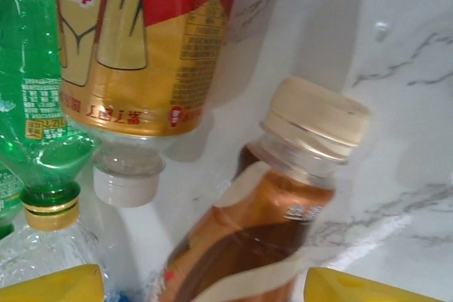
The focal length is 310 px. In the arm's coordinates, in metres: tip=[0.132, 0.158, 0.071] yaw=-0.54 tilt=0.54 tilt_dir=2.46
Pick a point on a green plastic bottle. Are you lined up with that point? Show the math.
Green plastic bottle: pixel (5, 12)
Spot straight below the gripper: (229, 253)
Gap right in the image ≈ -0.094 m
Gap up in the image ≈ 0.080 m
Image right, in the arm's axes = (cos(yaw), sin(yaw)) = (cos(-0.54), sin(-0.54)) = (0.858, -0.514)
Image up, in the arm's axes = (-sin(yaw), cos(yaw)) = (0.514, 0.858)
Move = gap right × image right + gap up × image up = -0.094 × (0.858, -0.514) + 0.080 × (0.514, 0.858) = (-0.040, 0.117) m
Target = tip + move = (0.132, 0.158) + (-0.040, 0.117) = (0.092, 0.275) m
Distance to move = √((-0.040)² + 0.117²) = 0.124 m
Lined up (within 0.02 m)? 0.124 ≥ 0.02, so no
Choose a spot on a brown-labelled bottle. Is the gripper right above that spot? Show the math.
Brown-labelled bottle: pixel (222, 291)
Spot straight below the gripper: (229, 253)
Gap right in the image ≈ 0.000 m
Gap up in the image ≈ -0.014 m
Image right, in the arm's axes = (cos(yaw), sin(yaw)) = (cos(-0.54), sin(-0.54)) = (0.858, -0.514)
Image up, in the arm's axes = (-sin(yaw), cos(yaw)) = (0.514, 0.858)
Move = gap right × image right + gap up × image up = 0.000 × (0.858, -0.514) + (-0.014) × (0.514, 0.858) = (-0.007, -0.012) m
Target = tip + move = (0.132, 0.158) + (-0.007, -0.012) = (0.125, 0.146) m
Distance to move = √((-0.007)² + (-0.012)²) = 0.014 m
Lined up (within 0.02 m)? 0.014 < 0.02, so yes
